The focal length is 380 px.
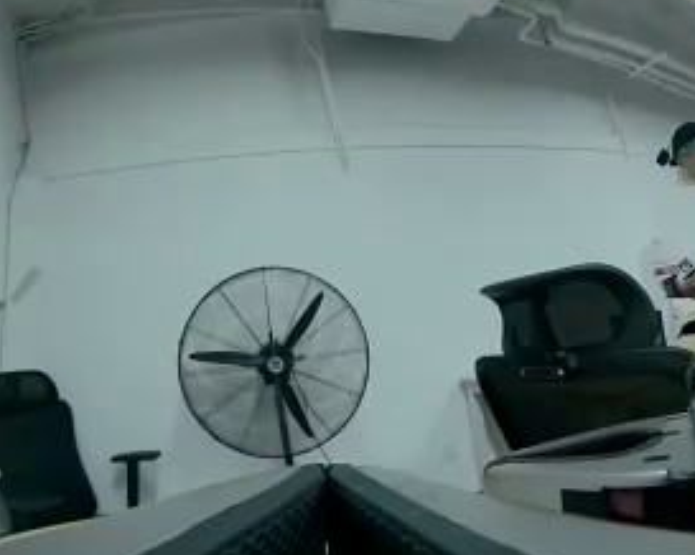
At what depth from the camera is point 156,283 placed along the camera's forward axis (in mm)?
1788

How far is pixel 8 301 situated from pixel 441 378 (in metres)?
2.32

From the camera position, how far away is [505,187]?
2.49 meters

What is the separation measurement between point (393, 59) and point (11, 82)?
7.840ft

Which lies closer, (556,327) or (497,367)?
(556,327)

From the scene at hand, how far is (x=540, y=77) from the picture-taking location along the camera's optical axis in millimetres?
2841

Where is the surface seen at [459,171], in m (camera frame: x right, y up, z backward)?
(0.731, 0.685, -2.406)

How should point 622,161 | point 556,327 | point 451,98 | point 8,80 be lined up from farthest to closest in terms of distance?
point 622,161
point 451,98
point 8,80
point 556,327

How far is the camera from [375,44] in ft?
7.91

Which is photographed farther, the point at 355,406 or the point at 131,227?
the point at 131,227

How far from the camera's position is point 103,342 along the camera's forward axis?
1.66m

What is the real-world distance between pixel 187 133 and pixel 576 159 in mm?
2848

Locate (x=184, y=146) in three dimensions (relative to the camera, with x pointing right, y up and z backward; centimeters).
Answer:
(-89.9, 73.6, -195.3)

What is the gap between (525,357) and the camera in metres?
0.70

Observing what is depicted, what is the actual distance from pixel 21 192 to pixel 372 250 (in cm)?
196.1

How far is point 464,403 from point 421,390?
0.29 m

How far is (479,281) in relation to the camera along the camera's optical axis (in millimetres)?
2295

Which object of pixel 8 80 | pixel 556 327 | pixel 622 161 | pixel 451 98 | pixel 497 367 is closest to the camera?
pixel 556 327

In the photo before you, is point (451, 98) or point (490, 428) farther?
point (451, 98)

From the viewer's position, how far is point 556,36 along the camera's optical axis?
2.37m

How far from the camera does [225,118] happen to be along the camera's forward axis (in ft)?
6.70

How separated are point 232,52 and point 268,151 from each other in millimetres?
738

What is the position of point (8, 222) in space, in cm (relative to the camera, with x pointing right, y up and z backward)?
(-172.0, 28.5, -152.8)
